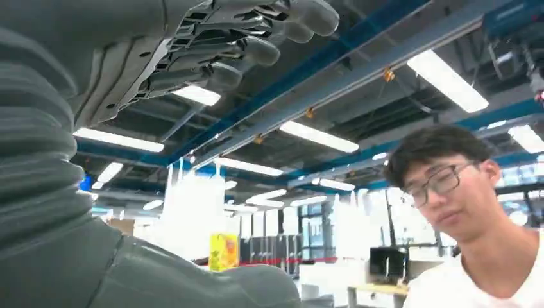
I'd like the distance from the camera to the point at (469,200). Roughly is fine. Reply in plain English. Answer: The point at (469,200) lies at roughly 45 centimetres from the camera.
